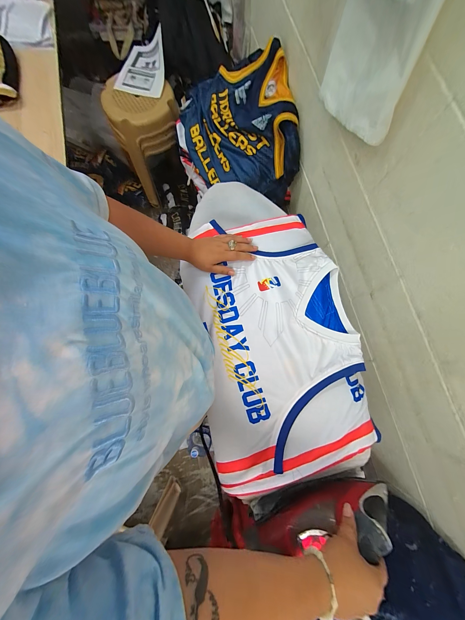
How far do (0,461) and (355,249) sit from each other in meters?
0.748

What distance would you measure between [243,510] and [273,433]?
46.2cm

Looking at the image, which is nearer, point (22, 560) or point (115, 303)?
point (22, 560)

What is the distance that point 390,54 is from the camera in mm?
361

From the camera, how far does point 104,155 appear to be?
4.259 feet

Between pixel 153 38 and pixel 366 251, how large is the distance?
1342 mm

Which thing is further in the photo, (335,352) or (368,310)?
(368,310)

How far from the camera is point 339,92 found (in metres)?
0.493

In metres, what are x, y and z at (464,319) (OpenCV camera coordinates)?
(0.419, 0.016, 0.389)

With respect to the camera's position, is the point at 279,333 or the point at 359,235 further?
the point at 359,235

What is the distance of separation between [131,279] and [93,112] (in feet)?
5.202

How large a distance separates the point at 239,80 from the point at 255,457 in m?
1.188

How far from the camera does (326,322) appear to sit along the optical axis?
513 mm

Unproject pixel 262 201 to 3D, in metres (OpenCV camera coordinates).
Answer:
(0.087, -0.311, 0.621)

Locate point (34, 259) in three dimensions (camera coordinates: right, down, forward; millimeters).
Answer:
(-132, -34, 144)

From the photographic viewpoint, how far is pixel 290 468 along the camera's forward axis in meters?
0.449

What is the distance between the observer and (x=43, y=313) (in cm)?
14.4

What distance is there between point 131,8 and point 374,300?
5.854ft

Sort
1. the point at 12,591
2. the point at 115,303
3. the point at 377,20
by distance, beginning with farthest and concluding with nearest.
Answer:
the point at 377,20
the point at 115,303
the point at 12,591

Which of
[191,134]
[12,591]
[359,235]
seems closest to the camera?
[12,591]

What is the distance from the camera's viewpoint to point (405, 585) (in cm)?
46.4

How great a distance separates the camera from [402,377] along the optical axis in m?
0.560

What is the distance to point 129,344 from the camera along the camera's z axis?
0.176m
